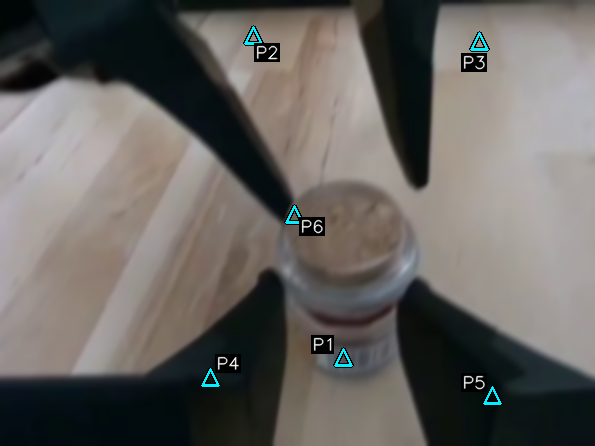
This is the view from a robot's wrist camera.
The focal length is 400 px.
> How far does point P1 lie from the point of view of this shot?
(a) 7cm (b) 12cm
b
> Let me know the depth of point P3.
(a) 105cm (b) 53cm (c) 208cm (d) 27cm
d
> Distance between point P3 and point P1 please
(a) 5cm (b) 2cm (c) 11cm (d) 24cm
d
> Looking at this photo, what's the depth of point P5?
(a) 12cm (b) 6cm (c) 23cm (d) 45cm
b
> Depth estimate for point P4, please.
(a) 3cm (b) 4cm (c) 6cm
c
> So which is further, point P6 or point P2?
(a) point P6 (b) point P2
b
